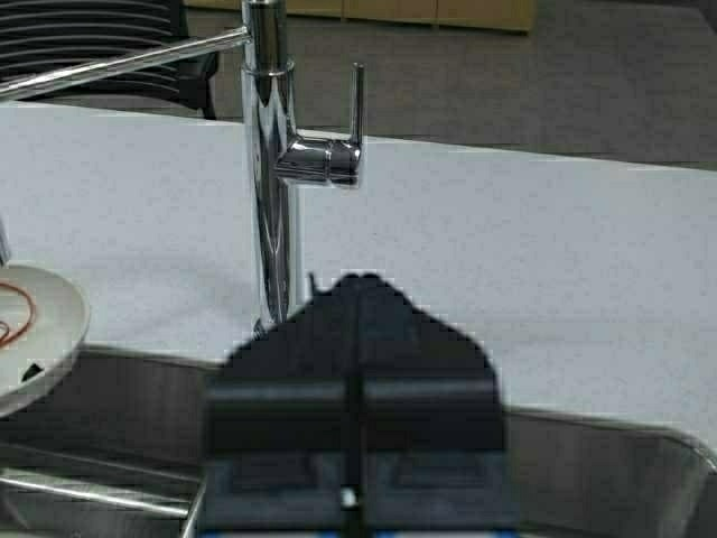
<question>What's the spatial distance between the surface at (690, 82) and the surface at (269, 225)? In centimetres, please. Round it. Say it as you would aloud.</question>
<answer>Three hundred eight centimetres</answer>
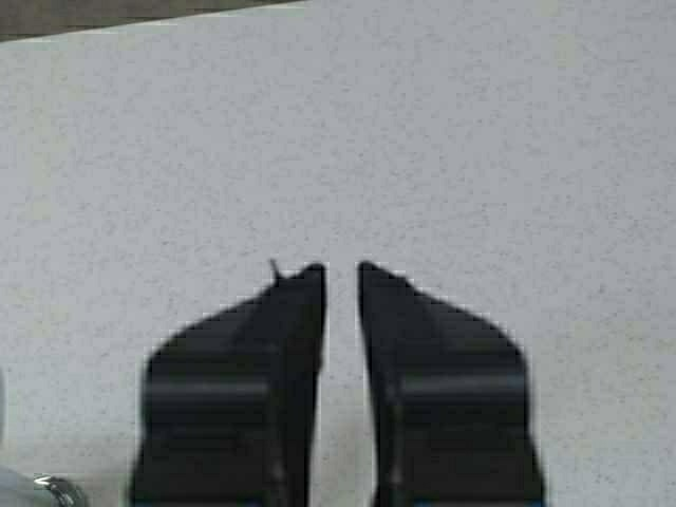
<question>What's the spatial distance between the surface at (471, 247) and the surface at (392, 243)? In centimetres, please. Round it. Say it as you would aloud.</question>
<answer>Five centimetres</answer>
